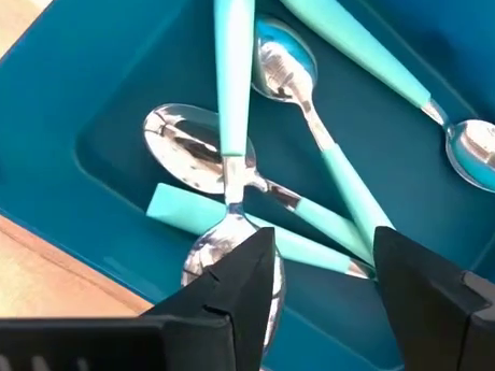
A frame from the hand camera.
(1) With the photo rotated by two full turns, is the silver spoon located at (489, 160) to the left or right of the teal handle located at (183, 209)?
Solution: right
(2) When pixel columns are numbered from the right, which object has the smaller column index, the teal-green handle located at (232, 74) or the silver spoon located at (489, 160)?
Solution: the silver spoon
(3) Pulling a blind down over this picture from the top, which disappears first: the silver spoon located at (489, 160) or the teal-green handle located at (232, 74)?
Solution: the teal-green handle
